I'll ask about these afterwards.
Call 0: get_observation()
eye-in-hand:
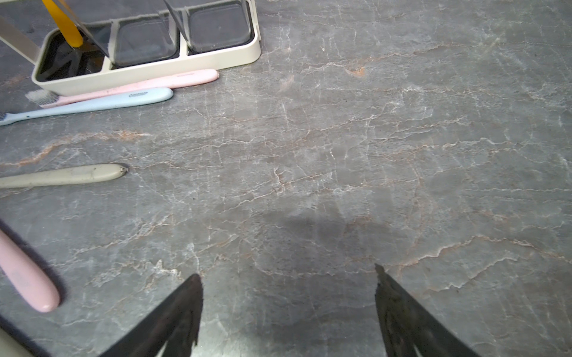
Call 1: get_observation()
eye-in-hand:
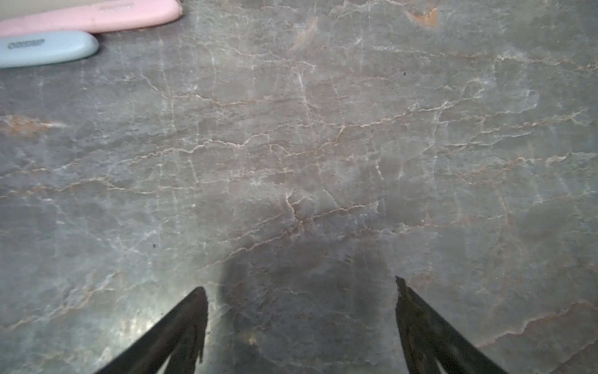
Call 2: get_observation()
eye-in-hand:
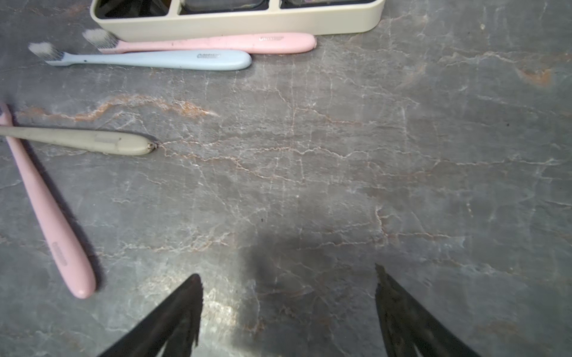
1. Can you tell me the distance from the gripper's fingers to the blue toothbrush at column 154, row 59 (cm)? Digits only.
18.4
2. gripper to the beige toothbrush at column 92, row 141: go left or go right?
left
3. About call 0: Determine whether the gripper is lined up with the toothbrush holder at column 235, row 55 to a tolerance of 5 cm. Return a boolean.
false
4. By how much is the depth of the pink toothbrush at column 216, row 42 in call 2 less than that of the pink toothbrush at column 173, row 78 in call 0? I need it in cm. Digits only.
5.3
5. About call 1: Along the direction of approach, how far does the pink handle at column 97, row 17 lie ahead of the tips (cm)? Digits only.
7.8
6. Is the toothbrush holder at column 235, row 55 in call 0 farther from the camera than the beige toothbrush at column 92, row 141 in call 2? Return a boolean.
true
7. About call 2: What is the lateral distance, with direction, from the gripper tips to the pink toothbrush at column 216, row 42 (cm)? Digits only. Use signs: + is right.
-5.6
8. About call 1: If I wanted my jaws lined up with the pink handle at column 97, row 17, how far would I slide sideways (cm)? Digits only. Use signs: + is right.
-11.4
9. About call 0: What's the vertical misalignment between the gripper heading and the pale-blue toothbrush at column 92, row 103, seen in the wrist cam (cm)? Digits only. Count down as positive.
-5.7
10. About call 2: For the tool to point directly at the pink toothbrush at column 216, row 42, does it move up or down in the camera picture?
up
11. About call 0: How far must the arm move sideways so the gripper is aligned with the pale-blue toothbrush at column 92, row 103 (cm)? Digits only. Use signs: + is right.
-19.7
